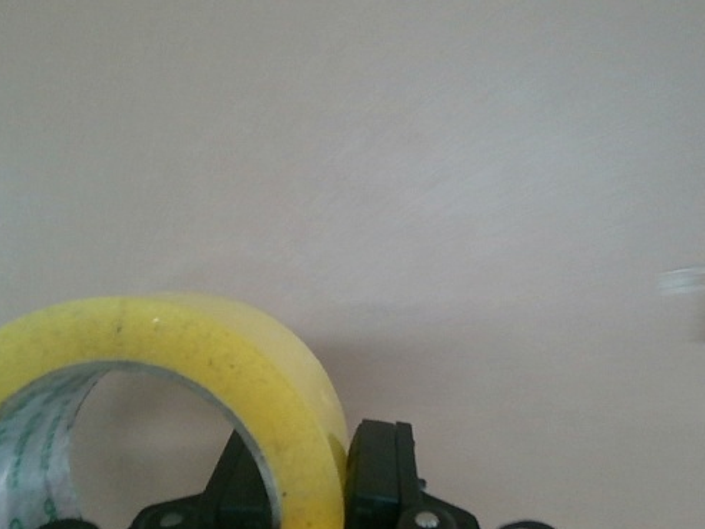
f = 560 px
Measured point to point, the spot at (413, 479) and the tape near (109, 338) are 8 centimetres apart.
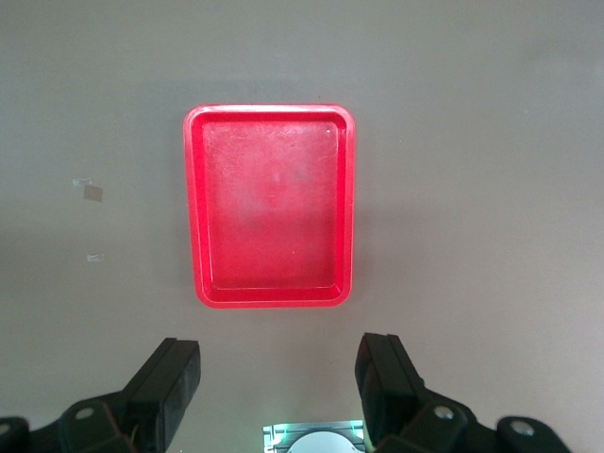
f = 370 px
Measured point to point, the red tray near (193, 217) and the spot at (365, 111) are 32 centimetres apart.
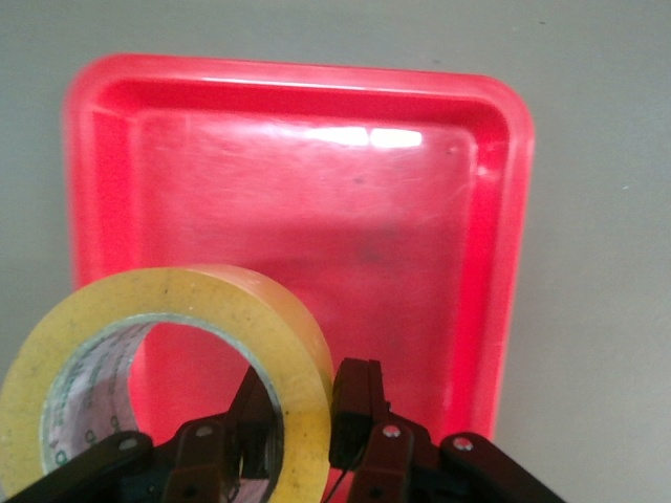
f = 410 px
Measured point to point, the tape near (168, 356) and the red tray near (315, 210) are 14 centimetres apart.
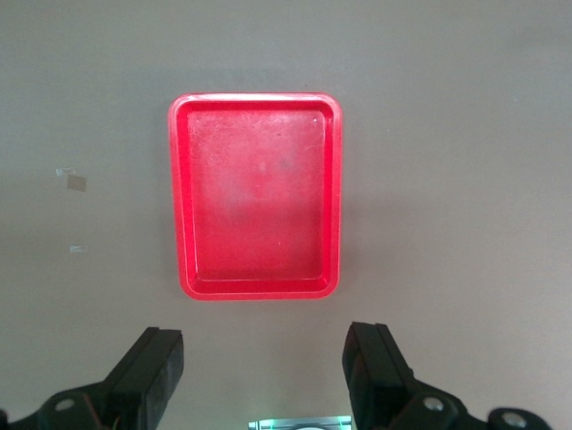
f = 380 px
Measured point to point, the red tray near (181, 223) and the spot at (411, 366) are 49 centimetres apart.
